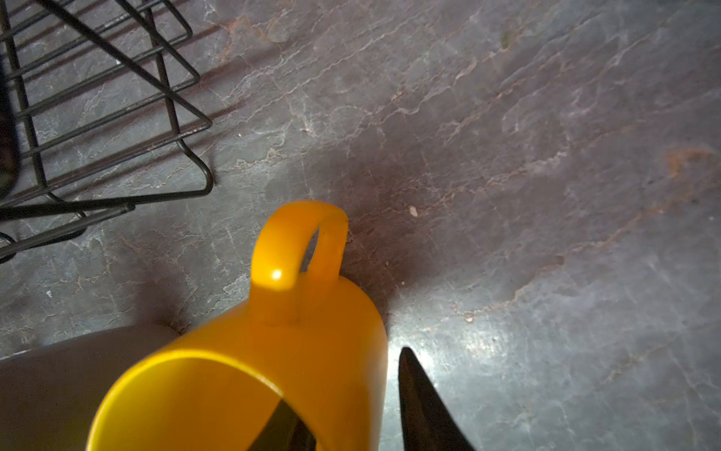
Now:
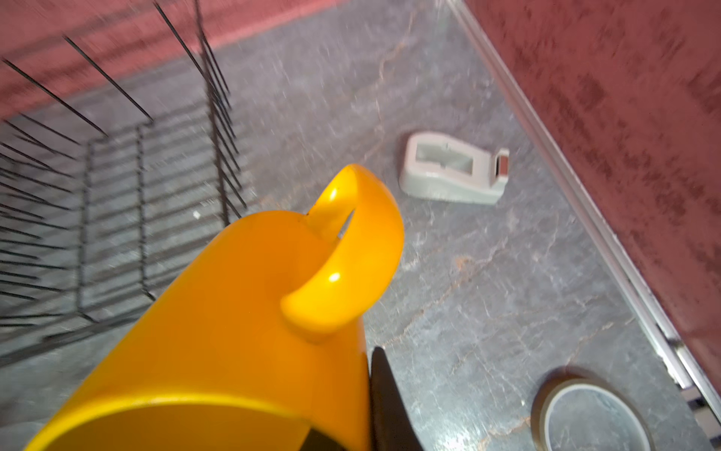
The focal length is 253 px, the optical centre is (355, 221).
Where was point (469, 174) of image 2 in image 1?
out of view
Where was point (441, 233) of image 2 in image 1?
[639, 87]
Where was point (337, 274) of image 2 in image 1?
moved
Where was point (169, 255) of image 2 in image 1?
[91, 136]
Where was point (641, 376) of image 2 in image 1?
out of view
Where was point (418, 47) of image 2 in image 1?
out of view
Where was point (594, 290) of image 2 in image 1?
out of view
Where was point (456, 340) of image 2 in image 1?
[631, 321]
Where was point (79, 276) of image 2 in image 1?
out of view
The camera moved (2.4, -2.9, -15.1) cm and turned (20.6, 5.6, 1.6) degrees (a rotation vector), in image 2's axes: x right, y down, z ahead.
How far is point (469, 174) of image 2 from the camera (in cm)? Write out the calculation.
Match in image 1: out of view, so can't triangulate
Estimated depth ≈ 29.0 cm
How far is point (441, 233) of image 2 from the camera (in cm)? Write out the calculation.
Match in image 1: (639, 87)
Lens distortion: small, but non-square pixels can throw off triangulation
Estimated depth ≈ 30.4 cm
